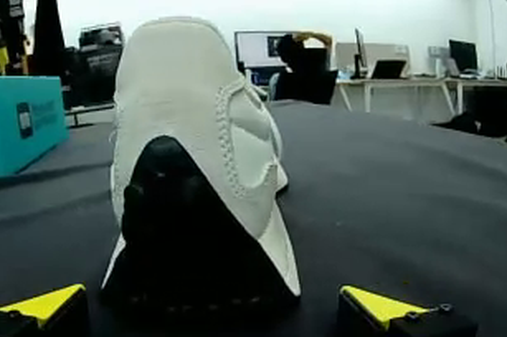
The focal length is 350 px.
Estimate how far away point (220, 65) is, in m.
0.125
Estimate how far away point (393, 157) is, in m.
0.342
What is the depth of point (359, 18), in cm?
335.2
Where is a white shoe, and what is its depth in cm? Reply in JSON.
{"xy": [197, 175], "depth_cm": 11.4}
